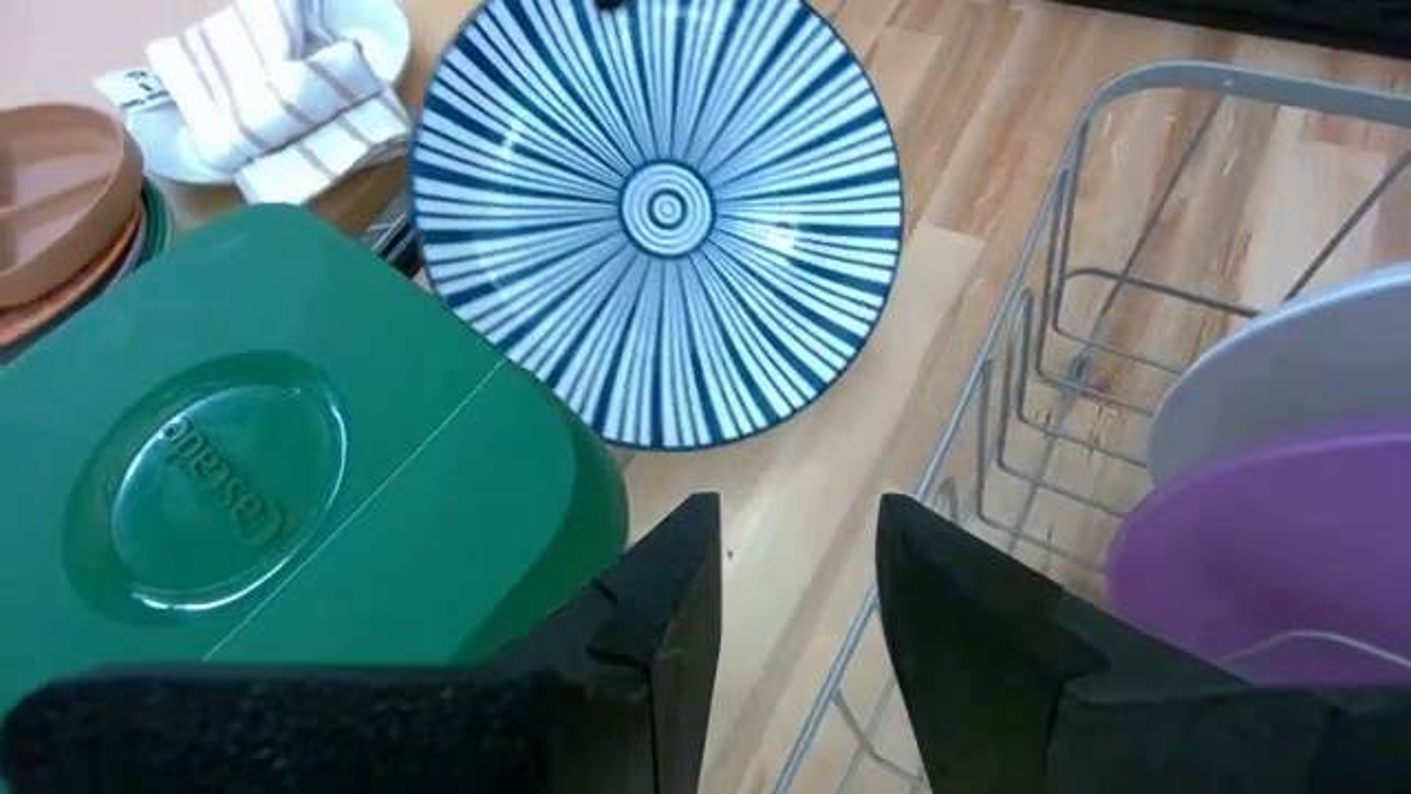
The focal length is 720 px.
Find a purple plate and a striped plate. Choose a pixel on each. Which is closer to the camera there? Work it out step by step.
Purple plate: pixel (1262, 550), depth ~ 21.1 cm
Striped plate: pixel (658, 173), depth ~ 32.1 cm
Depths: 21.1 < 32.1
Answer: purple plate
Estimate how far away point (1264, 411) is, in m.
0.205
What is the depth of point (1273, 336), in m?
0.205
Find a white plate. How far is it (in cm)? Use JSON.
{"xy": [1310, 367], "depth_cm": 19.4}
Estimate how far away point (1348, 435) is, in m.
0.175
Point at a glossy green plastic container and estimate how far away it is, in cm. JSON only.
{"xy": [305, 488], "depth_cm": 16.2}
